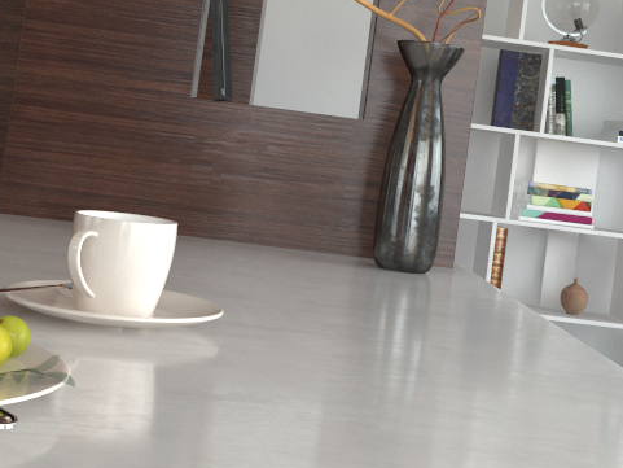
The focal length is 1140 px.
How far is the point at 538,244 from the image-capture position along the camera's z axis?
4858mm

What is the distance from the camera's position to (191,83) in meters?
1.82

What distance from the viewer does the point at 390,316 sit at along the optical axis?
1.20 meters

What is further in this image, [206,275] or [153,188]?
[153,188]

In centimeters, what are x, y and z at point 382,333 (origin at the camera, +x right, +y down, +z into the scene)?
(7, 9, 109)

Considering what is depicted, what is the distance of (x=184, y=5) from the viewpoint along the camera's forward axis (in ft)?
5.93

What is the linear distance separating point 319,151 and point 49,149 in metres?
0.42

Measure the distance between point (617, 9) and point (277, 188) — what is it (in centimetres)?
337

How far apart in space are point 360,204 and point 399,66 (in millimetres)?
230

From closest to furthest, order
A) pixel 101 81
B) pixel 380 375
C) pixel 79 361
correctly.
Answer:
pixel 79 361
pixel 380 375
pixel 101 81

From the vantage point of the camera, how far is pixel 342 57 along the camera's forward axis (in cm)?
477

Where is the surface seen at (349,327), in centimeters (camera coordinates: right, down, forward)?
(4, 9, 110)

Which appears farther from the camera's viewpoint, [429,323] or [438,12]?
[438,12]

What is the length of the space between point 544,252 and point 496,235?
36 centimetres

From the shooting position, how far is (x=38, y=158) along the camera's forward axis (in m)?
1.82

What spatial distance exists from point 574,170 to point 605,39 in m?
0.58

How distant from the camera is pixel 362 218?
1.85m

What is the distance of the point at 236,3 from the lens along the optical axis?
9.97 feet

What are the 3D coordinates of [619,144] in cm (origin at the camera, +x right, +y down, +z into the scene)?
(124, -36, 452)

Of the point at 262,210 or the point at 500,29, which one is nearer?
the point at 262,210

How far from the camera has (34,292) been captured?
100cm

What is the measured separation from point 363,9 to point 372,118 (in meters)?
3.02

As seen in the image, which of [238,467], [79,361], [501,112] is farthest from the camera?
[501,112]
